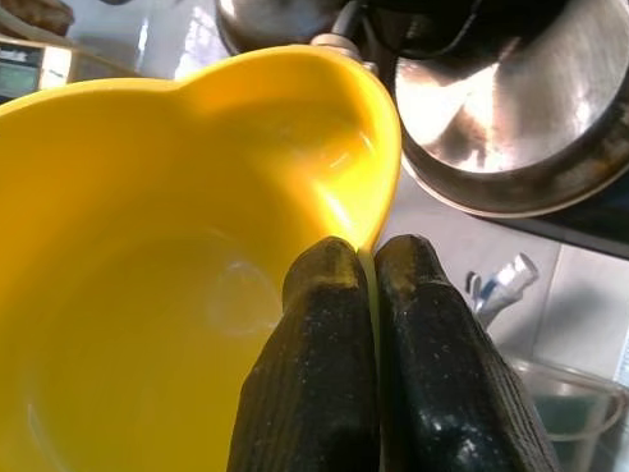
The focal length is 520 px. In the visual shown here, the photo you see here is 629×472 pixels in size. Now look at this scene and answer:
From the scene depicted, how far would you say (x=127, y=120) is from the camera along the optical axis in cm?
12.0

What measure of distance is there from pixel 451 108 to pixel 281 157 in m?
0.410

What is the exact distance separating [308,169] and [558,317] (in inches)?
19.10

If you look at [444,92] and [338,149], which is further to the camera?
[444,92]

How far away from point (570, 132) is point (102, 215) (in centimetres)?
41.5

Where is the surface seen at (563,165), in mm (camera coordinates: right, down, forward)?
(220, -62, 452)

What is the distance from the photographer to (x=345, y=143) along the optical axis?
0.415ft

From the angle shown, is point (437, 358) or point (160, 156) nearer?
point (437, 358)

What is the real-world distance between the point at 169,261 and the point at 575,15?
444 mm

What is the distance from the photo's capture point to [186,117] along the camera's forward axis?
0.122m

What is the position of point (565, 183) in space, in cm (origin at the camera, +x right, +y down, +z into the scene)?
(22.9, -4.8, 46.6)

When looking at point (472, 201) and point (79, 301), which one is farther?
point (472, 201)

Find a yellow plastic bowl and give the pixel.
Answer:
[128,319]

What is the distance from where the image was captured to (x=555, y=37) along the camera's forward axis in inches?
17.61

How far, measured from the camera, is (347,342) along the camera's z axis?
0.063 metres

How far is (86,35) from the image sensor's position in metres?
0.750

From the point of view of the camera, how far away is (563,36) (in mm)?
444

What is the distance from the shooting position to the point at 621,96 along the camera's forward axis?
42.0cm
